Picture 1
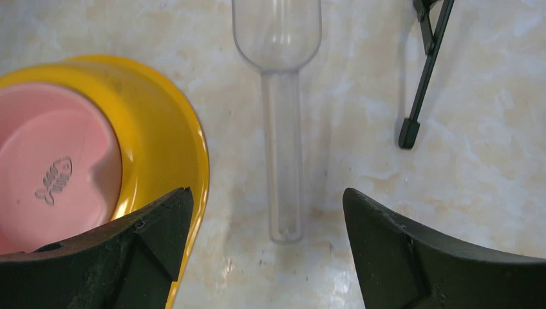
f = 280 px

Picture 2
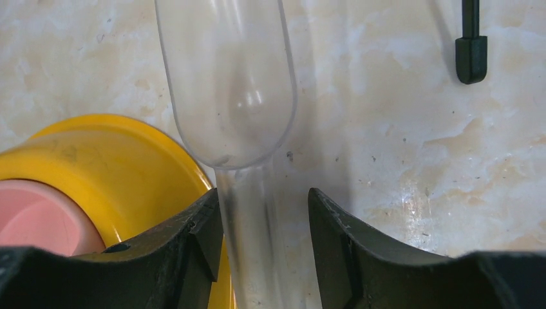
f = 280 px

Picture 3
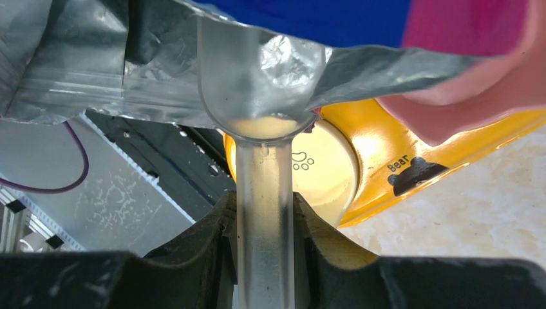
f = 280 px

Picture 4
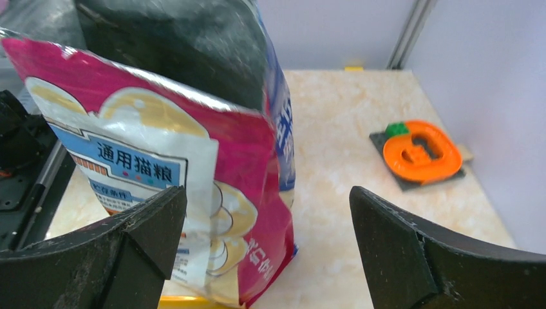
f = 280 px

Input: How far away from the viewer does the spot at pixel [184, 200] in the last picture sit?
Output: Somewhere near 15.1cm.
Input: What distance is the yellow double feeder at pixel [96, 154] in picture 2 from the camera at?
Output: Somewhere near 14.9cm.
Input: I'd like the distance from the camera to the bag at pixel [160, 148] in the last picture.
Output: 15.3cm from the camera.
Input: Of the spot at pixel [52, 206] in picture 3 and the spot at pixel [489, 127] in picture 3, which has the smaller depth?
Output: That's the spot at pixel [489, 127] in picture 3.
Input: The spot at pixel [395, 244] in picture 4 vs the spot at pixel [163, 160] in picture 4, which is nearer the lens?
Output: I'd say the spot at pixel [395, 244] in picture 4.
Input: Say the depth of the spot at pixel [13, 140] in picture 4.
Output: Roughly 42.1cm.
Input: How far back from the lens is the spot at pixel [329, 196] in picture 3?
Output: About 30.6cm.
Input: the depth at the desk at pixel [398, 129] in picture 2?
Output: 14.5cm.
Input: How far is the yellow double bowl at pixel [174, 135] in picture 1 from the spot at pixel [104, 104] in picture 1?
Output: About 4.9cm apart.
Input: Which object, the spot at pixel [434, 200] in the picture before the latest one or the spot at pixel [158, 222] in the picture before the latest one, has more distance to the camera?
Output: The spot at pixel [158, 222] in the picture before the latest one is the more distant one.
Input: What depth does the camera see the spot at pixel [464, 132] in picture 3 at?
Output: Approximately 21.6cm.
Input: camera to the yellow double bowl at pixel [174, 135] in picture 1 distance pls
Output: Estimated at 20.3cm.
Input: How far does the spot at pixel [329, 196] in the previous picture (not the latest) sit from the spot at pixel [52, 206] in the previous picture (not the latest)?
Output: 61.7cm
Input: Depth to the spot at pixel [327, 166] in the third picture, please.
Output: It's 29.0cm away.
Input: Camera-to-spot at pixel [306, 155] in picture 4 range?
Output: 51.1cm, roughly.
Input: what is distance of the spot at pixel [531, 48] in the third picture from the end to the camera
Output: About 13.5cm.
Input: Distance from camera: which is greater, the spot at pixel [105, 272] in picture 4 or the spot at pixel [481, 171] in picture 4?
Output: I think the spot at pixel [481, 171] in picture 4.
